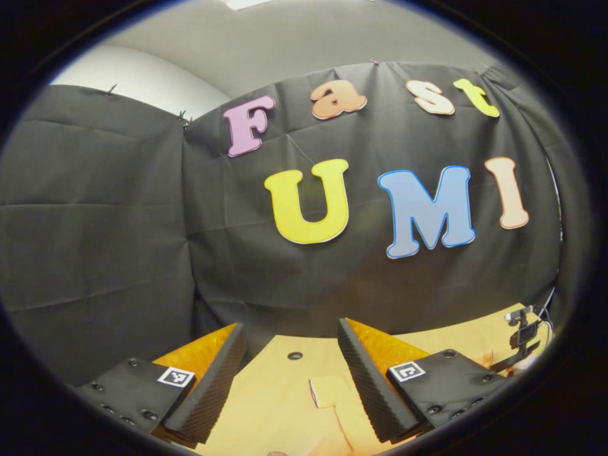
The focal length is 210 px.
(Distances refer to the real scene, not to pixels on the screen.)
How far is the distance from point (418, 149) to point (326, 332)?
91.3cm

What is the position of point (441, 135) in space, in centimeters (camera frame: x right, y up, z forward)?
(57.4, 42.6, 60.5)

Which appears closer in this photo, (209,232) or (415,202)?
(415,202)

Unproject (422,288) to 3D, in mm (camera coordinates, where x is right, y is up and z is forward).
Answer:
(450, -252, 640)

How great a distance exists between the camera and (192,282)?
3.043 ft

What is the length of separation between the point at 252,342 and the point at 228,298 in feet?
0.948

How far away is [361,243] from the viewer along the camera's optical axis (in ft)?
2.335

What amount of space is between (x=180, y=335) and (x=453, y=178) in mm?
1453

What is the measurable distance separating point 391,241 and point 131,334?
3.828 ft

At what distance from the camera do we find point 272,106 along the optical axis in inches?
35.78

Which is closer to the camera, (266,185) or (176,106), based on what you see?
(266,185)

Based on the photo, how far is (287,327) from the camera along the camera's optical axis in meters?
0.792

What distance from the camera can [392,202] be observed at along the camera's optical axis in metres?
0.665

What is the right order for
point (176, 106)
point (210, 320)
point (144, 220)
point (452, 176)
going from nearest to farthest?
point (452, 176), point (144, 220), point (210, 320), point (176, 106)

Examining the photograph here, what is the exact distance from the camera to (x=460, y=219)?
59.0 centimetres

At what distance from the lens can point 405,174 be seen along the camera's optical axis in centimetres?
65.0

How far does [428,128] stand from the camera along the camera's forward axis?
62.4 centimetres
